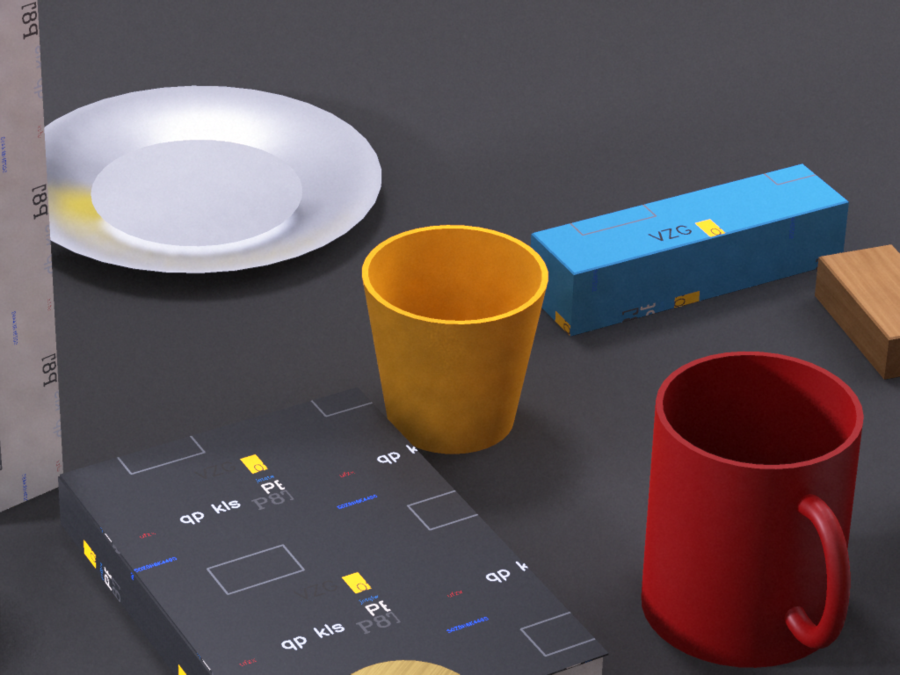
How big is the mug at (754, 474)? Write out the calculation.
Actual span ≈ 14.1 cm
Opposite edges: (739, 666), (764, 352)
Span in the image = √((764 − 739)² + (666 − 352)²) = 315 px
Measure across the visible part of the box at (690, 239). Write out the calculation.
Actual span ≈ 5.8 cm
Opposite edges: (679, 195), (706, 298)
Span in the image = √((706 − 679)² + (298 − 195)²) = 106 px
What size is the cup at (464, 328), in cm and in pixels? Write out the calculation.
Actual span ≈ 11.2 cm
Opposite edges: (446, 225), (485, 448)
Span in the image = √((485 − 446)² + (448 − 225)²) = 226 px
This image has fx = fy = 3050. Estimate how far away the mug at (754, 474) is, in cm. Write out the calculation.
Distance from the camera = focal length × actual span / span in the image = 3050 × 14.1 / 315 = 136.5 cm
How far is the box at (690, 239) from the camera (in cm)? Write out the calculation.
Distance from the camera = focal length × actual span / span in the image = 3050 × 5.8 / 106 = 166.9 cm
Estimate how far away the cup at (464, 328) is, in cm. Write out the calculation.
Distance from the camera = focal length × actual span / span in the image = 3050 × 11.2 / 226 = 151.2 cm
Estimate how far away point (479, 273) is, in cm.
151.6
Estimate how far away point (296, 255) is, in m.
1.616
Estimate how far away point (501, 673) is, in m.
1.309
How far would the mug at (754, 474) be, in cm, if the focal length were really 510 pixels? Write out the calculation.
Distance from the camera = focal length × actual span / span in the image = 510 × 14.1 / 315 = 22.8 cm
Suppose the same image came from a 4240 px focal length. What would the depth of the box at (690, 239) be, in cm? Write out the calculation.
Distance from the camera = focal length × actual span / span in the image = 4240 × 5.8 / 106 = 232.0 cm
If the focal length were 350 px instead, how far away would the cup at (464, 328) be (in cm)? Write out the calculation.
Distance from the camera = focal length × actual span / span in the image = 350 × 11.2 / 226 = 17.3 cm
